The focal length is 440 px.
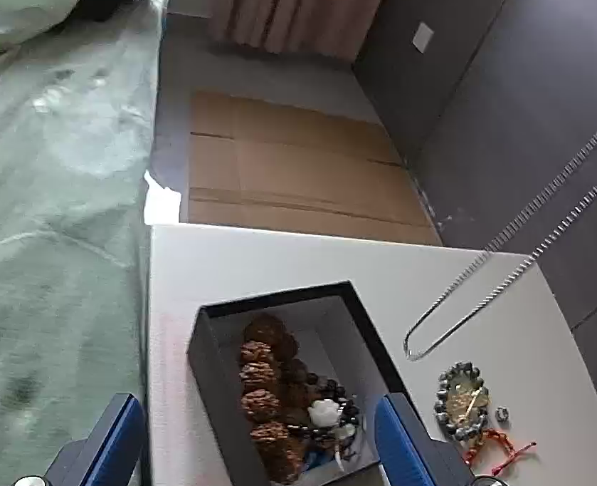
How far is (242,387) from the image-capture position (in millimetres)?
224

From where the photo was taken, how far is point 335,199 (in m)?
1.151

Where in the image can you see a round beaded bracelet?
(463, 400)

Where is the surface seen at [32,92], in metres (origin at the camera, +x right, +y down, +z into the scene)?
(-0.292, -0.177, 0.407)

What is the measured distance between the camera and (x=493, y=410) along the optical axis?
0.325m

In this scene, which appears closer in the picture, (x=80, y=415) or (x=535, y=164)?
(x=80, y=415)

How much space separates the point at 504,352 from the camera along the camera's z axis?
0.372 metres

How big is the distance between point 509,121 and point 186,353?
981 millimetres

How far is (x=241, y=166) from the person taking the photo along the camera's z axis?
1128mm

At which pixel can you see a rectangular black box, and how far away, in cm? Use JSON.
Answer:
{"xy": [213, 366], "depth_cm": 22.7}

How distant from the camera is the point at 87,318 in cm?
26.6

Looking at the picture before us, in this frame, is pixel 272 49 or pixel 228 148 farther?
pixel 272 49

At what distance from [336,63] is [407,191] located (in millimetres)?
793

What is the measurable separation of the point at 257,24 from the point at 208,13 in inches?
9.00

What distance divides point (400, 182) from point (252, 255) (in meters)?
1.050

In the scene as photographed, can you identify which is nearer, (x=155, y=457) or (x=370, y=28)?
(x=155, y=457)

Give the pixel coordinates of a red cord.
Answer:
(502, 450)

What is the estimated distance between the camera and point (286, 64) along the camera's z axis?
1639mm

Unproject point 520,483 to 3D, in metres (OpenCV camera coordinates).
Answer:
(0.186, 0.187, 0.284)

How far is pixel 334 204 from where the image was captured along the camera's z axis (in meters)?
1.141
